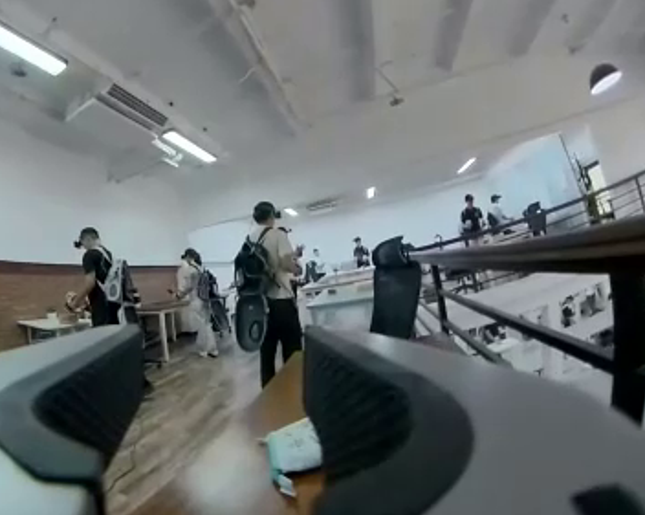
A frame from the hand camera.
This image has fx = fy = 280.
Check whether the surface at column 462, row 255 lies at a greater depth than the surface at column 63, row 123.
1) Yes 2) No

2) No

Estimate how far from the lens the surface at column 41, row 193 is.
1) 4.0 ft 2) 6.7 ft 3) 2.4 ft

2) 6.7 ft

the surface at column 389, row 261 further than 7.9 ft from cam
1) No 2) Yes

1) No

